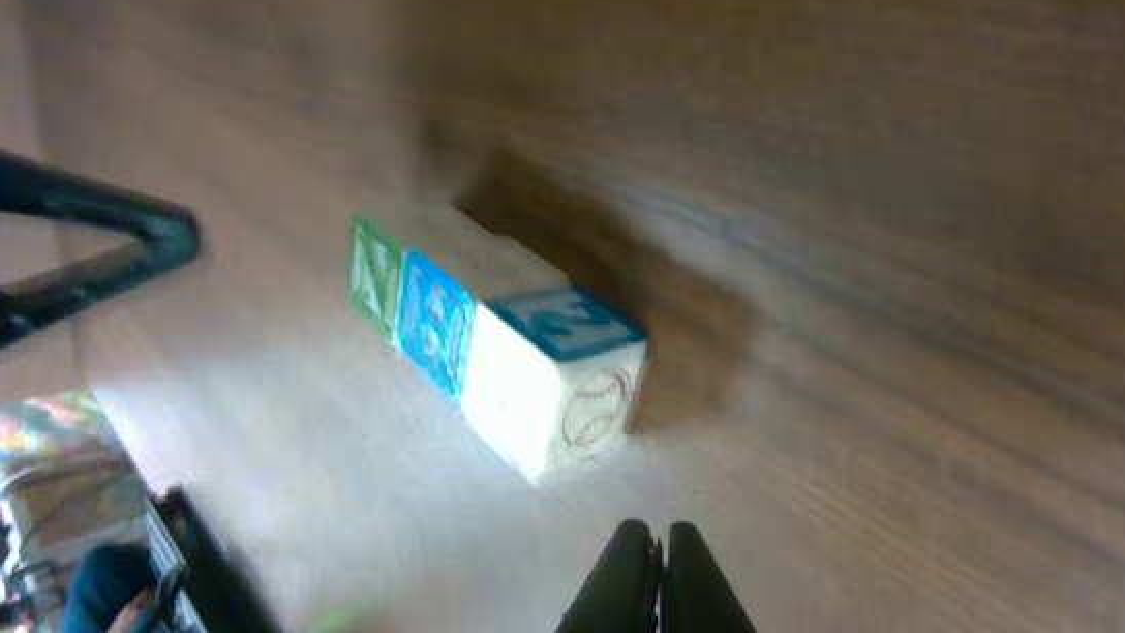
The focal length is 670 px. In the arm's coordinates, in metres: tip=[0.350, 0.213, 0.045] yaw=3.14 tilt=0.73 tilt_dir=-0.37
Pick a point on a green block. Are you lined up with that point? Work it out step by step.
Green block: at (377, 255)
Going straight down, the gripper lands at: (828, 442)
Error right in the picture ≈ -0.118 m
Error up in the picture ≈ 0.032 m
Picture right, in the arm's axes = (cos(yaw), sin(yaw)) = (cos(3.14), sin(3.14)) = (-1.000, 0.002)
Picture up, in the arm's axes = (-sin(yaw), cos(yaw)) = (-0.002, -1.000)
Move = error right * picture right + error up * picture up = -0.118 * (-1.000, 0.002) + 0.032 * (-0.002, -1.000) = (0.118, -0.032) m
Target = tip + move = (0.350, 0.213) + (0.118, -0.032) = (0.468, 0.181) m
Length of the move = sqrt(0.118^2 + (-0.032)^2) = 0.122 m
Lined up (within 0.02 m)? 0.122 >= 0.02, so no
